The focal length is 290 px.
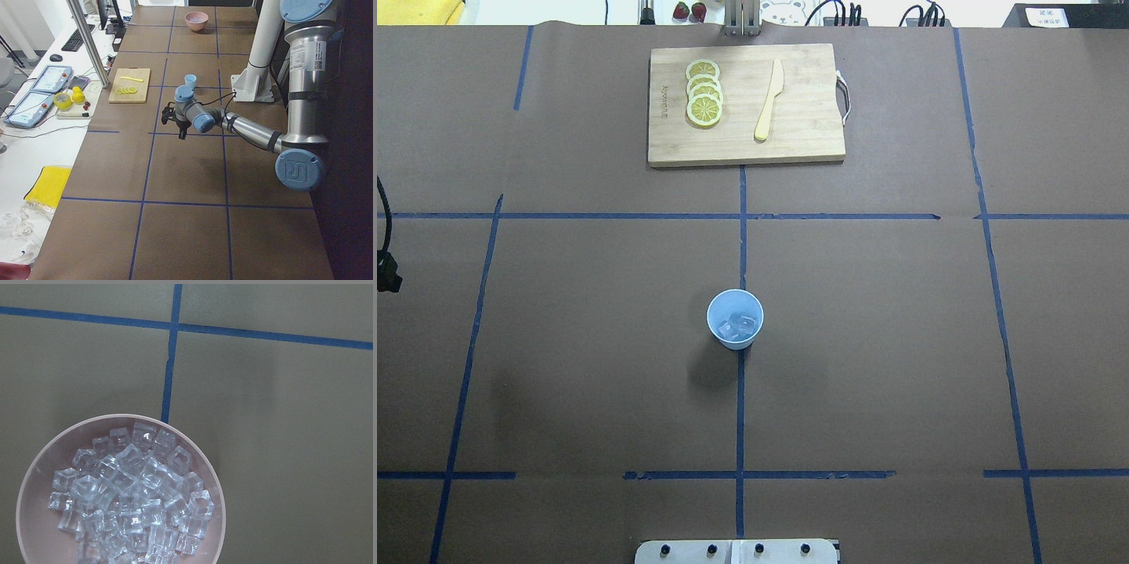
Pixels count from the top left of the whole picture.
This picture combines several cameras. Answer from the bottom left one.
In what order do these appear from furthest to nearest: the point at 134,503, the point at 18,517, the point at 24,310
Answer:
the point at 24,310, the point at 134,503, the point at 18,517

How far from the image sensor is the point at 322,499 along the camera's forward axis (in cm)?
38.3

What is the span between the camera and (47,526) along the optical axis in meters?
0.317

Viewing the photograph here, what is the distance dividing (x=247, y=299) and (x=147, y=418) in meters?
0.223

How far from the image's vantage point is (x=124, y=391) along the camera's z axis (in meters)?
0.378

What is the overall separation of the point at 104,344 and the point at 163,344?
77 millimetres

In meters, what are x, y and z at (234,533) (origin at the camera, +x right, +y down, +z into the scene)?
(0.063, 0.144, 0.380)

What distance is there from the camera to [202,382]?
1.246 feet

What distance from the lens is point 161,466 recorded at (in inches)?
12.61

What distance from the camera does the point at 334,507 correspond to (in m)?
0.383

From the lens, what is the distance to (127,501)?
318mm

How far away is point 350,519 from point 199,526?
21.2cm

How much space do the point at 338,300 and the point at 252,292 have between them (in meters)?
0.115

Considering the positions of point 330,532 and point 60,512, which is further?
point 330,532

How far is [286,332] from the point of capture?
38.2 centimetres

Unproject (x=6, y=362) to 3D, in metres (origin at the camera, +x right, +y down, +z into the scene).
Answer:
(-0.236, -0.081, 0.375)

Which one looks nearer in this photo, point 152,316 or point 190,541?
point 190,541
